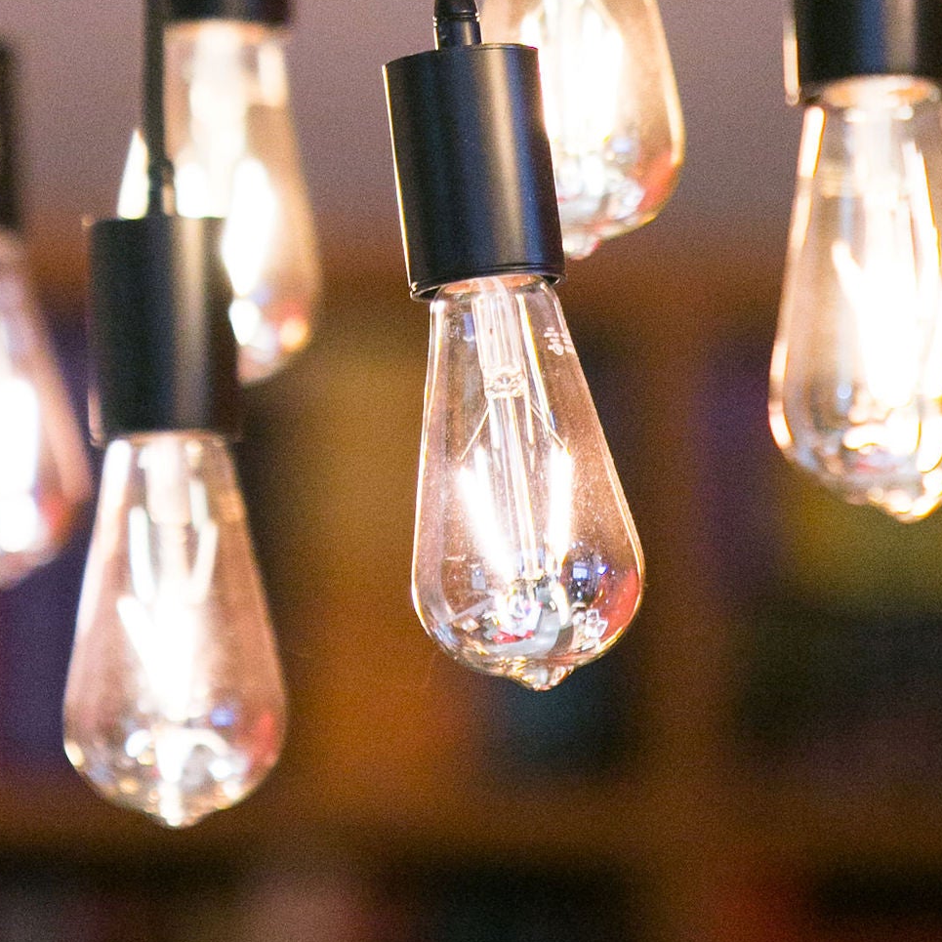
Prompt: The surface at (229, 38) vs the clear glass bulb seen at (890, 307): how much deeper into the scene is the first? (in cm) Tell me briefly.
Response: My estimate is 41 cm.

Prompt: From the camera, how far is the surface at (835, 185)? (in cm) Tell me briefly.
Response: 137 cm, roughly.

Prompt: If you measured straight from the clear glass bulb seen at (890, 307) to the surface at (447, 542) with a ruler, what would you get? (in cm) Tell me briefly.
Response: ~13 cm

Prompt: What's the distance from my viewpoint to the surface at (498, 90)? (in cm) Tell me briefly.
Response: 141 cm from the camera.

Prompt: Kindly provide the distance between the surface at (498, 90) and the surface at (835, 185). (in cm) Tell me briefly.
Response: Just about 10 cm.

